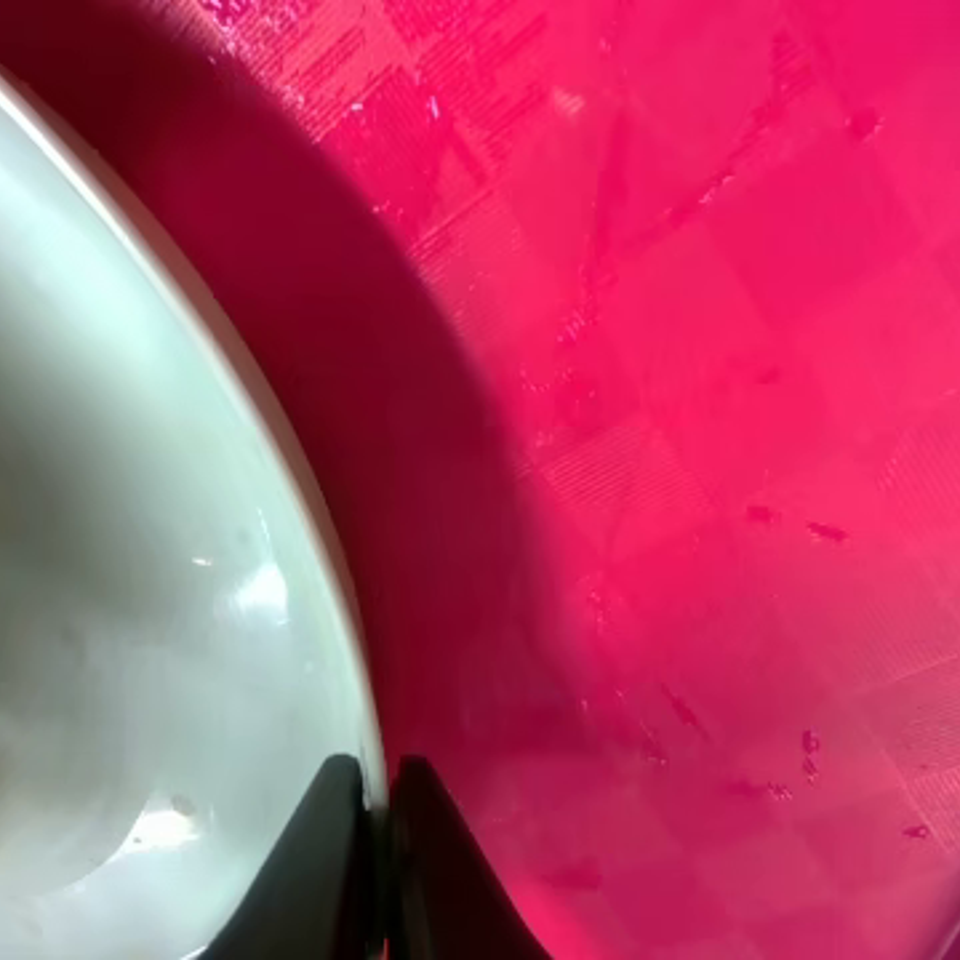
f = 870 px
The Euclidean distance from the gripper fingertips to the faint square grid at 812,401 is 2.4 inches.
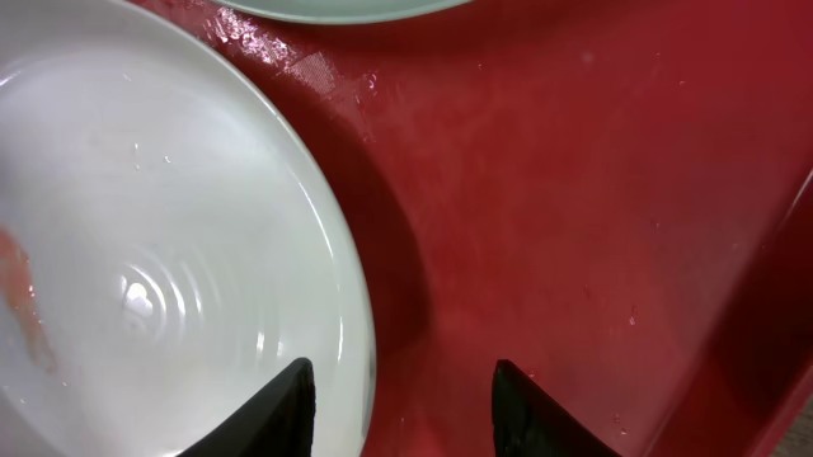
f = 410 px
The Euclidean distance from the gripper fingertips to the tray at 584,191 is 2.7 inches.
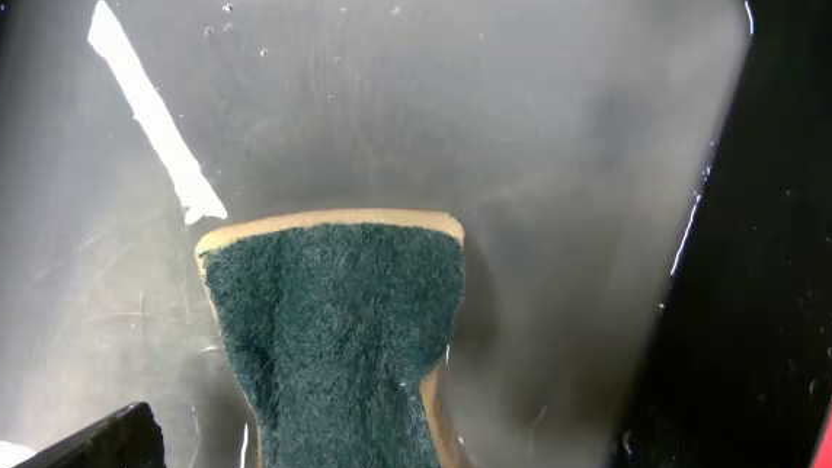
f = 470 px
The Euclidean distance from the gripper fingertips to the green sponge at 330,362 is 0.8 inches.
